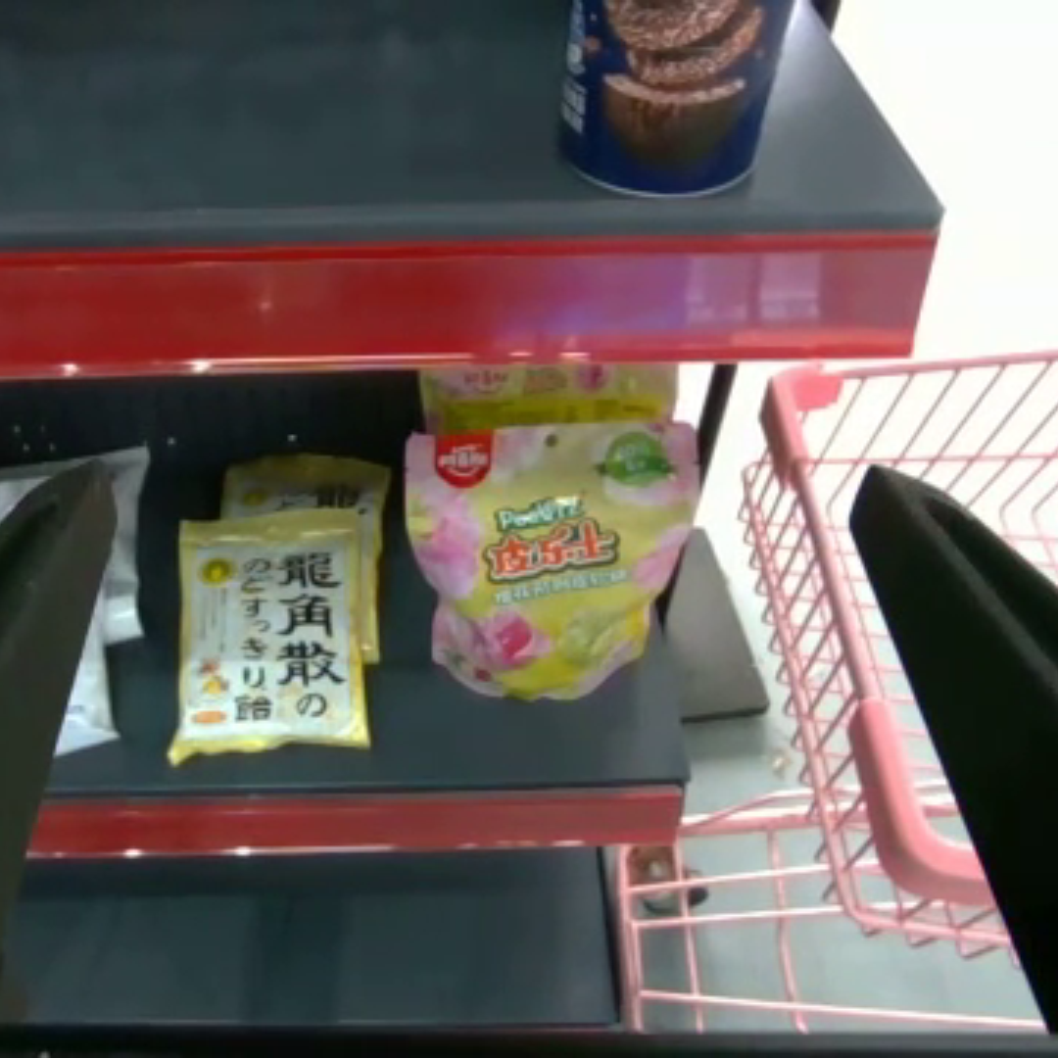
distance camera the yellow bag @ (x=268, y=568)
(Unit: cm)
70.6 cm
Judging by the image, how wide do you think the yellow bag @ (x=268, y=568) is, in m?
0.122 m
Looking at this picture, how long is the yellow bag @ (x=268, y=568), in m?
0.174 m
